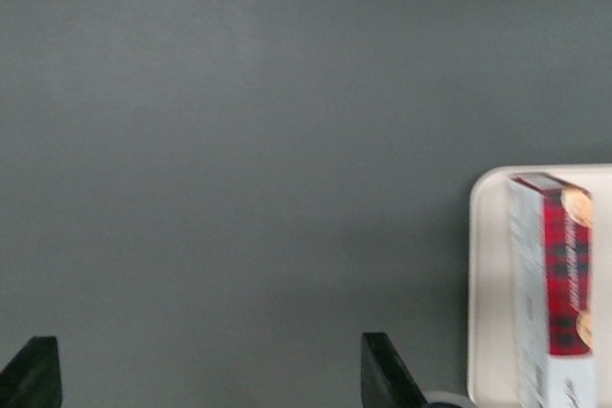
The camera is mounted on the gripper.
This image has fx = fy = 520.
[request] Checking alignment with the box near (551, 209): does the arm go left or right?
[reply] right
[request] If the end effector travels 40 centimetres straight along where it's pointed, does it stop short of the box near (551, 209)? Reply YES or NO.
[reply] NO
